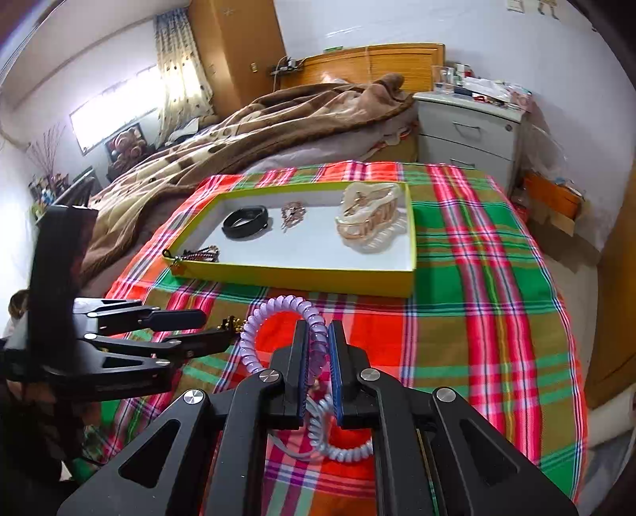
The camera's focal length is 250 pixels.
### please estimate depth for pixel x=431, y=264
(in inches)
8.6 inches.

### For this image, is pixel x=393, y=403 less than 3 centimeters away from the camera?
No.

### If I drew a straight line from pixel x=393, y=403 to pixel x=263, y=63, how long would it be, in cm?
232.7 centimeters.

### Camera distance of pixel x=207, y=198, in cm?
40.7 centimeters.

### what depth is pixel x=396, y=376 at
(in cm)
15.4 centimeters.

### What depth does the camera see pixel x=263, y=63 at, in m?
1.507 meters.

